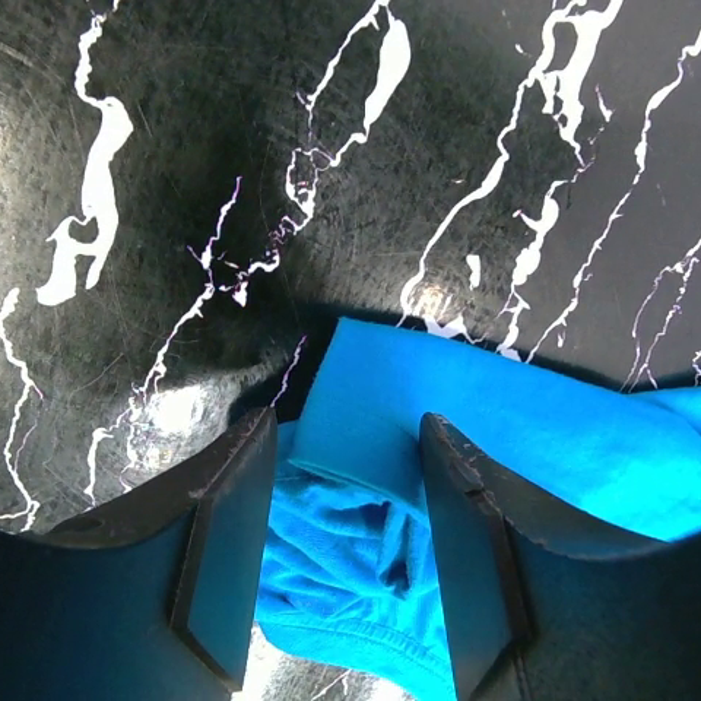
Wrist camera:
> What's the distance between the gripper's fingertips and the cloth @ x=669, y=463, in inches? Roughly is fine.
~5 inches
